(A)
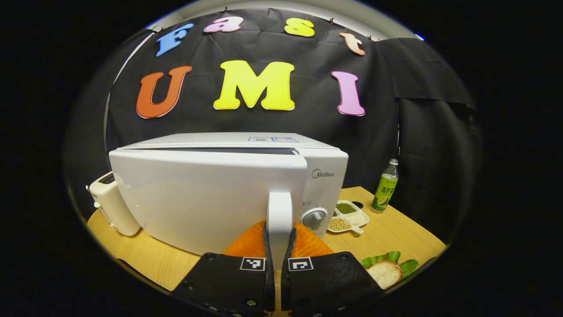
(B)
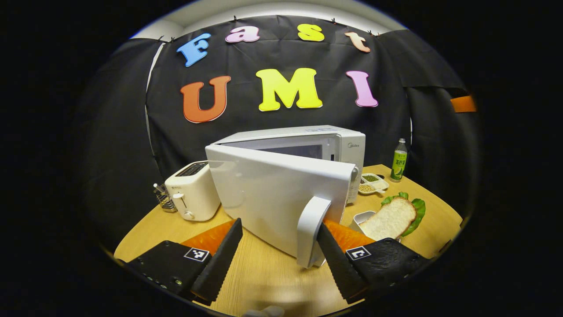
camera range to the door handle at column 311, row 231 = 12 centimetres
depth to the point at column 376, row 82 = 60 centimetres
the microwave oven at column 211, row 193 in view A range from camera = 13 centimetres
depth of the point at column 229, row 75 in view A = 46 centimetres
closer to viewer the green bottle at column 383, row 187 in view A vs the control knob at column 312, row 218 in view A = the control knob
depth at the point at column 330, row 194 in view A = 18 centimetres
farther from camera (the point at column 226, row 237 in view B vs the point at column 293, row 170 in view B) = the point at column 293, row 170 in view B
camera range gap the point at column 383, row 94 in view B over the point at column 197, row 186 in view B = 30 centimetres
